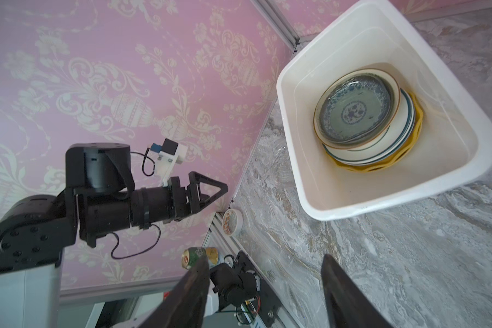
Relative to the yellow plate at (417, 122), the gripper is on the left.
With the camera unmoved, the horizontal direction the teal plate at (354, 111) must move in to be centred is left.
